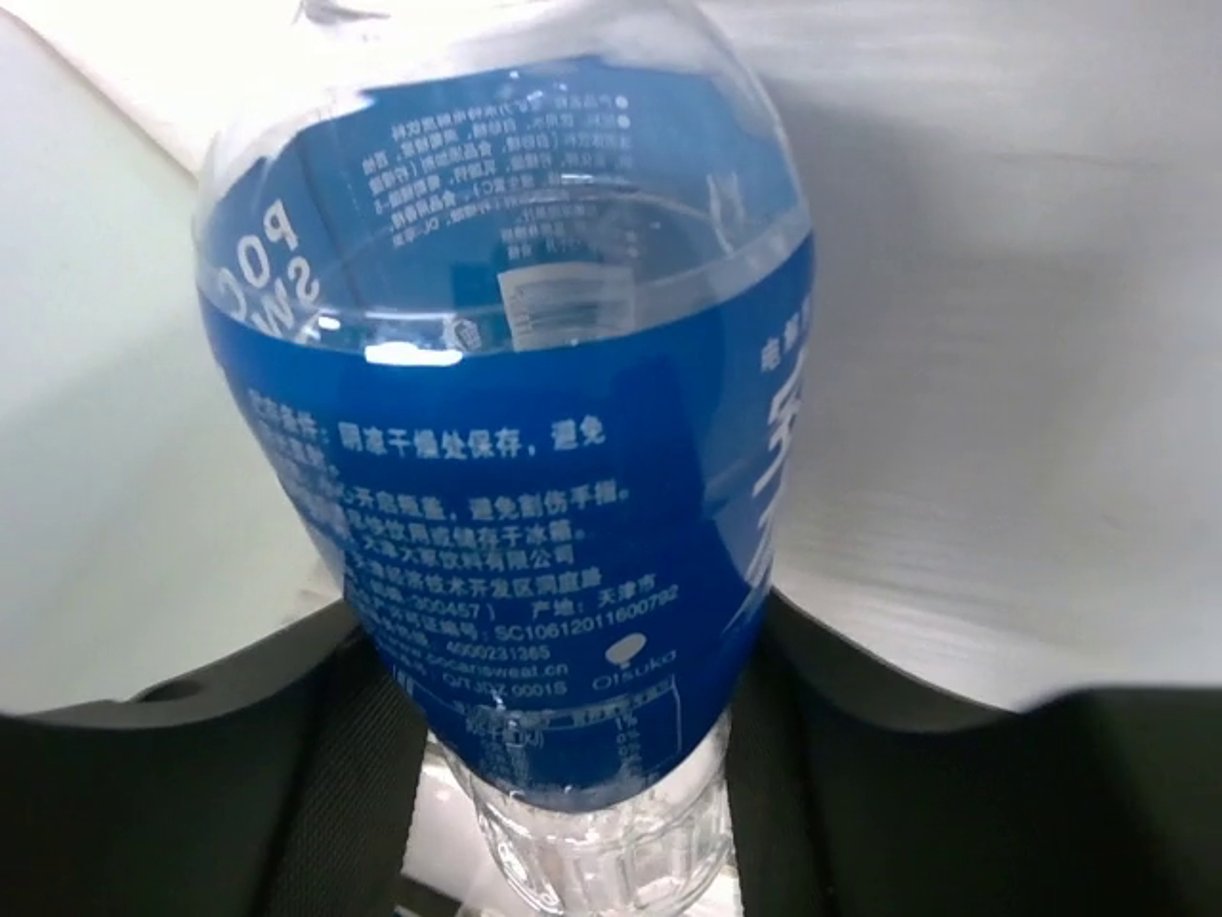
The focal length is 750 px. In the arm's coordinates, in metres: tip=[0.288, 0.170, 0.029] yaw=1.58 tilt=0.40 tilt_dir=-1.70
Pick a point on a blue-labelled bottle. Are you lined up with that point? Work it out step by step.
Blue-labelled bottle: at (430, 415)
Going straight down, the gripper lands at: (610, 498)
Gap right in the picture: about 0.010 m (as if seen from straight overhead; perspective puts the point's pixel left of the landing spot)
Gap up in the picture: about 0.080 m
Picture right, in the arm's axes = (cos(yaw), sin(yaw)) = (cos(1.58), sin(1.58)) = (-0.009, 1.000)
Picture up, in the arm's axes = (-sin(yaw), cos(yaw)) = (-1.000, -0.009)
Move = gap right * picture right + gap up * picture up = 0.010 * (-0.009, 1.000) + 0.080 * (-1.000, -0.009) = (-0.080, 0.009) m
Goal = tip + move = (0.288, 0.170) + (-0.080, 0.009) = (0.208, 0.179) m
Distance to move = sqrt((-0.080)^2 + 0.009^2) = 0.081 m
Lined up (within 0.02 m)? 0.081 >= 0.02, so no
